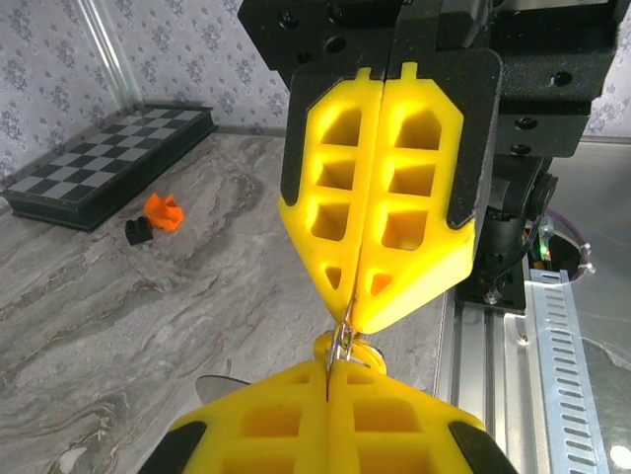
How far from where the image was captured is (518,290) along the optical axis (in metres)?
0.410

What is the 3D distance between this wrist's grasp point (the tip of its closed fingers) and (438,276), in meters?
0.038

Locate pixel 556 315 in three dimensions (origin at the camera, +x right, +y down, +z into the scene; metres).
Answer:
(0.243, 0.080, 0.394)

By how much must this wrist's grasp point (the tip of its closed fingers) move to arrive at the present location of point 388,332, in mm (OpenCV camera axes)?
(69, 62, 304)

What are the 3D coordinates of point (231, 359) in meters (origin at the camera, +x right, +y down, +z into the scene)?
(-0.090, 0.123, 0.390)

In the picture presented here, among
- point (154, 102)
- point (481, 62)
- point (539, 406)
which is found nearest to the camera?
point (481, 62)

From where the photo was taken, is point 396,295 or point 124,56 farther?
point 124,56

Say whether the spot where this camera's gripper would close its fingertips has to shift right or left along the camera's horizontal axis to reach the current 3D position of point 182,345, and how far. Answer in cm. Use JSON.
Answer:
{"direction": "left", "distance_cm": 14.7}

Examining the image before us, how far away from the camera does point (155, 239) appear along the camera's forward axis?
0.546 m

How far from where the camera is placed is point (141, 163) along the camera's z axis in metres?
0.643

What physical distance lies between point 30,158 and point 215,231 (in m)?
0.437

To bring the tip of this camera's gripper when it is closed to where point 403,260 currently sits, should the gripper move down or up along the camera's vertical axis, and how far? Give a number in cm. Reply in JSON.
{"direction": "up", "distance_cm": 3.0}

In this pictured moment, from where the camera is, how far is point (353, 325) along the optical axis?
0.319 feet

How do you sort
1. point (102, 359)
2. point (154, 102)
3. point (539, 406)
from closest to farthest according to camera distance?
point (539, 406) < point (102, 359) < point (154, 102)

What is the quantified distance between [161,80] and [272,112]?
0.865ft

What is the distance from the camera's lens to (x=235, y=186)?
2.070 feet

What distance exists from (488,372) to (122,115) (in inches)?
35.51

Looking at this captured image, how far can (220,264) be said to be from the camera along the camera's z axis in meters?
0.497

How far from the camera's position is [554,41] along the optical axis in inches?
4.08

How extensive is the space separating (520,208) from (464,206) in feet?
1.050

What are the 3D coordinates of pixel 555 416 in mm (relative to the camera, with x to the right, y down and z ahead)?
(198, 150, 321)

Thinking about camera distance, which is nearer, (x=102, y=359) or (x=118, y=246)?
(x=102, y=359)

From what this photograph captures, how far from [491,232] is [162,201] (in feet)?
1.539

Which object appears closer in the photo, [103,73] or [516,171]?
[516,171]

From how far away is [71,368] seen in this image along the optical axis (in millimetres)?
398

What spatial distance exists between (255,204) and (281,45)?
0.476 meters

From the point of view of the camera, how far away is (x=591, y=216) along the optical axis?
1.641ft
